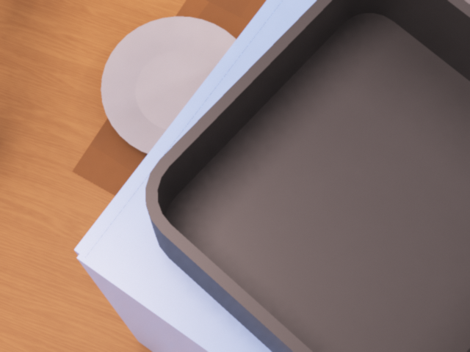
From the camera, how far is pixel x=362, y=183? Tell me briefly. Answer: Close to 0.661 m.
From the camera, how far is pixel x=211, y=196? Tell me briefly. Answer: Close to 0.657 m.
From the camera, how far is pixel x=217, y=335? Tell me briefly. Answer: Close to 0.629 m.
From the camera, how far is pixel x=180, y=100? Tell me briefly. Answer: Close to 1.204 m.
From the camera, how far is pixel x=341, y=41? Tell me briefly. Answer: Close to 0.695 m.
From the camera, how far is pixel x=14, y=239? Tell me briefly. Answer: Close to 1.149 m.
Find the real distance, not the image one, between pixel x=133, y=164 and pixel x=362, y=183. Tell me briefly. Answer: 0.568 m
